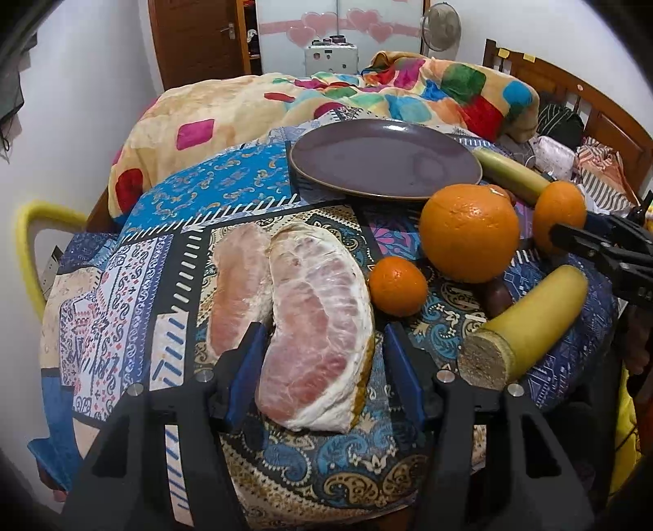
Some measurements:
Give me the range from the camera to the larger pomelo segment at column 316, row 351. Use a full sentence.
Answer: The larger pomelo segment at column 316, row 351 lies at roughly 0.102m from the camera.
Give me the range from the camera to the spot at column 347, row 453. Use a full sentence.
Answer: The spot at column 347, row 453 lies at roughly 0.087m from the camera.
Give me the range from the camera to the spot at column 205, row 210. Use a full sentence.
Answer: The spot at column 205, row 210 lies at roughly 0.211m from the camera.
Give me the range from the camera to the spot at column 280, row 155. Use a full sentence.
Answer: The spot at column 280, row 155 lies at roughly 0.265m from the camera.
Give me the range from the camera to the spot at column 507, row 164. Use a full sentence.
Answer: The spot at column 507, row 164 lies at roughly 0.205m from the camera.
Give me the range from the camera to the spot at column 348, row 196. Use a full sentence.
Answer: The spot at column 348, row 196 lies at roughly 0.209m from the camera.
